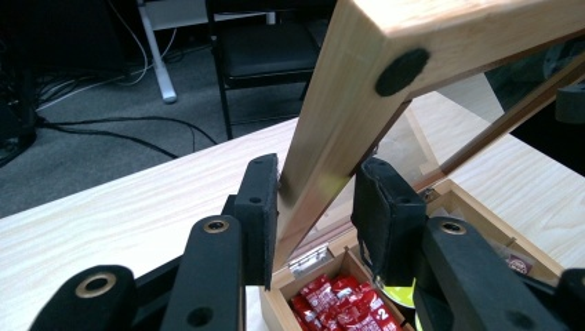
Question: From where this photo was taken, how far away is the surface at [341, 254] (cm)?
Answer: around 25.7 centimetres

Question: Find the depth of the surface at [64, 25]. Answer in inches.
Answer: around 56.1 inches

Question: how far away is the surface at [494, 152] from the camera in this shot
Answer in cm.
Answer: around 46.3 centimetres

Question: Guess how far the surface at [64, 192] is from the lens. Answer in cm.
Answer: around 120.6 centimetres

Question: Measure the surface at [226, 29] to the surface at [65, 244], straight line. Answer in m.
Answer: around 1.193 metres

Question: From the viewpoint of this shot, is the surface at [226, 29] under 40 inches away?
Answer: no

